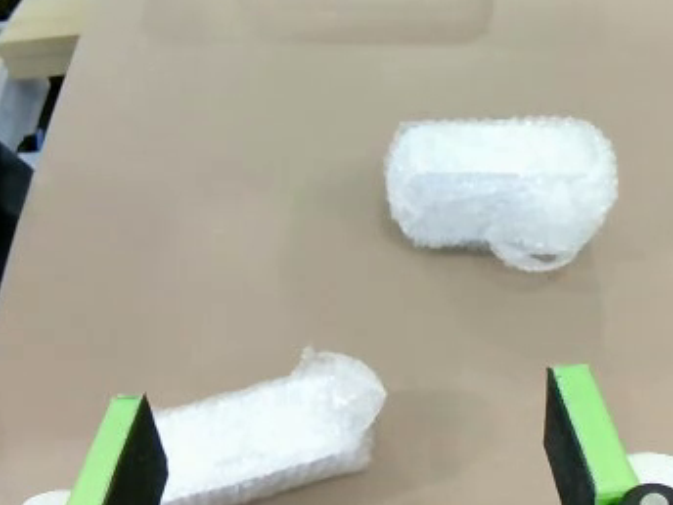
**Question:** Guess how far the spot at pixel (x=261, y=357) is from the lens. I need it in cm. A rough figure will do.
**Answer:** 50

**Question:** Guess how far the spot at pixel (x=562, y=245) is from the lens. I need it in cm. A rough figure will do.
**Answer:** 46

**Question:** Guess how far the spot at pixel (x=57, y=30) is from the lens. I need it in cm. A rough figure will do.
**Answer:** 158

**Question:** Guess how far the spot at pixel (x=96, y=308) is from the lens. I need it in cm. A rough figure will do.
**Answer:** 52

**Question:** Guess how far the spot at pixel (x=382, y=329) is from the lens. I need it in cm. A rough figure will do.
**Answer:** 50

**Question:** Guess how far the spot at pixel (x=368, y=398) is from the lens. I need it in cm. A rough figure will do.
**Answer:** 40

